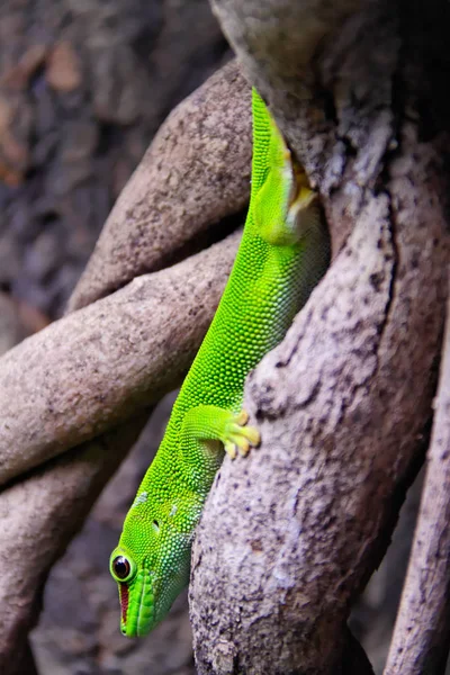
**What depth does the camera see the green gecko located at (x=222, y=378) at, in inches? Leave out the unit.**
10.1

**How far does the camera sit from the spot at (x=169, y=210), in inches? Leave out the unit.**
11.7

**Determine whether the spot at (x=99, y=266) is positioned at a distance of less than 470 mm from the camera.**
Yep.

